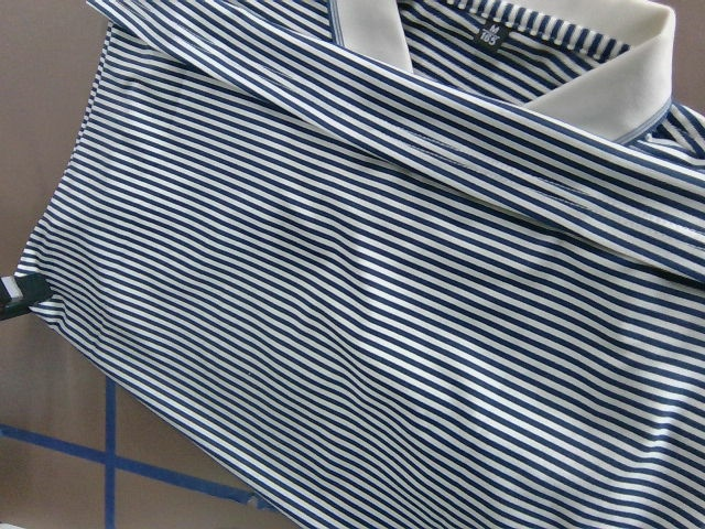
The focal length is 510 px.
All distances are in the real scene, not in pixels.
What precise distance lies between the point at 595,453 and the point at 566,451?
0.015 metres

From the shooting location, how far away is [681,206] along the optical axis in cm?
23.4

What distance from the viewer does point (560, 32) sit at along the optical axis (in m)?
0.256

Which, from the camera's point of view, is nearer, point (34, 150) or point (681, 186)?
point (681, 186)

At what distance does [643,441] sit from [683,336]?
2.29 inches

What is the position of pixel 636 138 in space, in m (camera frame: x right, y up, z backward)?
(0.134, 0.059, -0.241)

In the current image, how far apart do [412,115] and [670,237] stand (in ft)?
0.453

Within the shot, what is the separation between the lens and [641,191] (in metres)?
0.238

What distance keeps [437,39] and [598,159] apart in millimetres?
108

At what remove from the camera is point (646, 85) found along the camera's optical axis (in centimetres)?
23.5

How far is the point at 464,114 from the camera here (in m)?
0.259

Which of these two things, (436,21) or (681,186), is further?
(436,21)

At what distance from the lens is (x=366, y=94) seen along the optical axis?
278 mm

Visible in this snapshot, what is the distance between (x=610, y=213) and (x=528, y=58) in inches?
3.58

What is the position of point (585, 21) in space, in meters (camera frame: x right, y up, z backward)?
(0.115, 0.119, -0.251)

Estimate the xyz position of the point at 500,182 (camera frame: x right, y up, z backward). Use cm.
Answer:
(7.4, 4.1, -25.8)

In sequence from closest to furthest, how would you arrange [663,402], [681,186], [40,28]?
[681,186], [663,402], [40,28]

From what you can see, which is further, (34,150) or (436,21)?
(34,150)

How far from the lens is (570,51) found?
25.6cm

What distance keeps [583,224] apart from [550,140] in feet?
0.144

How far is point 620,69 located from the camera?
0.237m

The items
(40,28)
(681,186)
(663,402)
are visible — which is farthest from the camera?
(40,28)

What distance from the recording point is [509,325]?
0.905 ft
